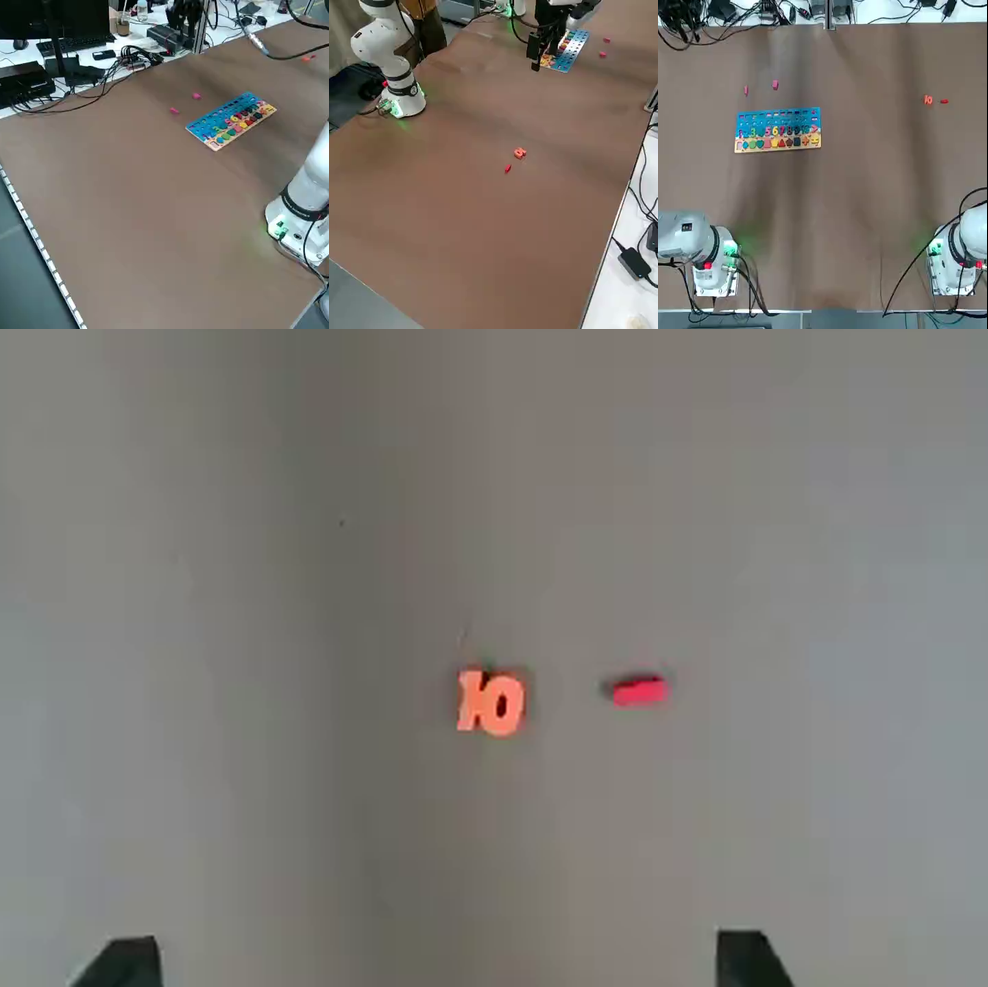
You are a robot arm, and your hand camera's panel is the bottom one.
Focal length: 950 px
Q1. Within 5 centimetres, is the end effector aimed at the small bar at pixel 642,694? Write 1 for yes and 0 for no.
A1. 0

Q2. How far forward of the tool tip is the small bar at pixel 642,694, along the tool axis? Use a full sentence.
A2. Only counting the approach direction, the small bar at pixel 642,694 is forward of the fingertip plane by 419 millimetres.

